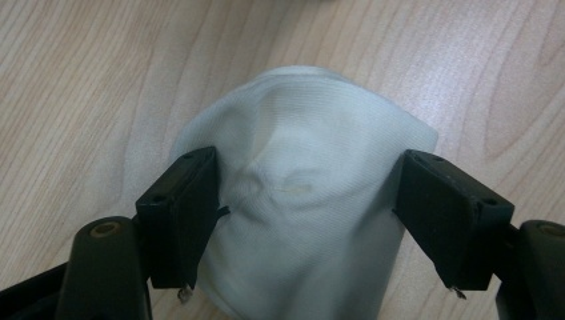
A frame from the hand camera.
lens-to-spot at 197,184 distance (inches)	3.1
the spot at 35,118 depth estimate (inches)	4.6
farther item, the spot at 423,235 vs the spot at 511,92	spot at 511,92
depth to the spot at 171,244 (inches)	2.6
distance camera to the spot at 105,155 (inches)	4.6
the spot at 463,155 distance from viewpoint (inches)	4.4
straight-line distance the spot at 197,184 to the spot at 511,92 (inches)	4.8
the spot at 105,155 ↔ the spot at 423,235 distance (inches)	4.7
